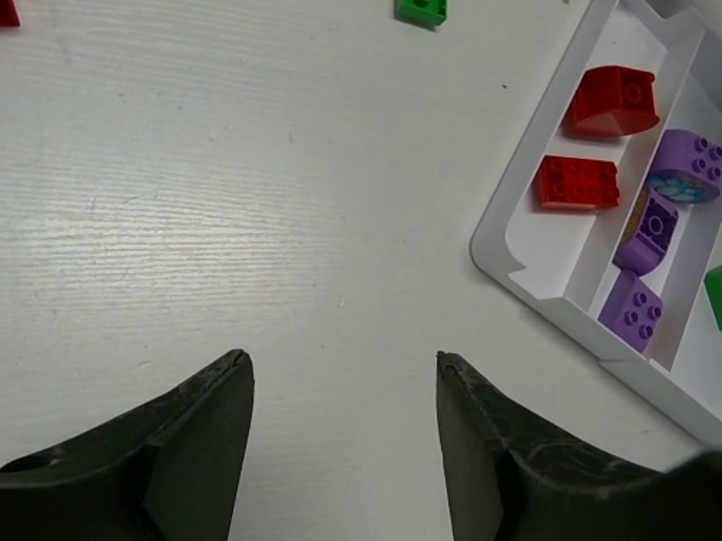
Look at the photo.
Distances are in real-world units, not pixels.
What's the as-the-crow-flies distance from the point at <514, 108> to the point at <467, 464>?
They're about 13.4 inches apart.
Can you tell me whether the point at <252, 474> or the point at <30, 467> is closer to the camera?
The point at <30, 467> is nearer the lens.
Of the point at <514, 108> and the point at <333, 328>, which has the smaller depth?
Pretty sure it's the point at <333, 328>.
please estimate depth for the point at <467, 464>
It's about 3.9 inches away.
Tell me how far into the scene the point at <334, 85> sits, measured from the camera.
Roughly 13.4 inches.
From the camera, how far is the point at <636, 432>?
The point at <636, 432> sits about 15.7 inches away.
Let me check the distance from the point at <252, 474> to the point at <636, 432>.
approx 11.0 inches
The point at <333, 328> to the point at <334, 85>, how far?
Roughly 5.7 inches.
